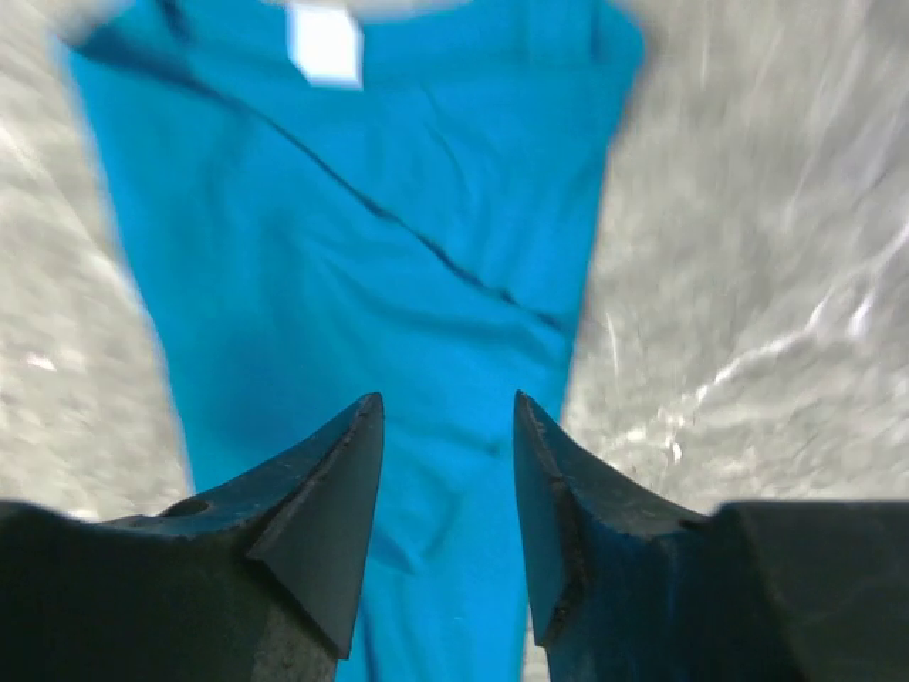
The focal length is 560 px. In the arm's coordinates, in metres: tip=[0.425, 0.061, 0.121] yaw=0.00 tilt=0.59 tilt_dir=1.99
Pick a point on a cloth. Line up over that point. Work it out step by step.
Cloth: at (333, 245)
Spot straight below the gripper: (519, 301)
Gap right in the image ≈ -0.089 m
Gap up in the image ≈ 0.021 m
Image right, in the arm's axes = (cos(yaw), sin(yaw)) = (cos(0.00), sin(0.00)) = (1.000, 0.000)
Image up, in the arm's axes = (-sin(yaw), cos(yaw)) = (0.000, 1.000)
Move = gap right × image right + gap up × image up = -0.089 × (1.000, 0.000) + 0.021 × (0.000, 1.000) = (-0.089, 0.021) m
Goal = tip + move = (0.425, 0.061) + (-0.089, 0.021) = (0.336, 0.082) m
Length of the move = √((-0.089)² + 0.021²) = 0.091 m
Lined up already (within 0.02 m)? 0.091 ≥ 0.02, so no
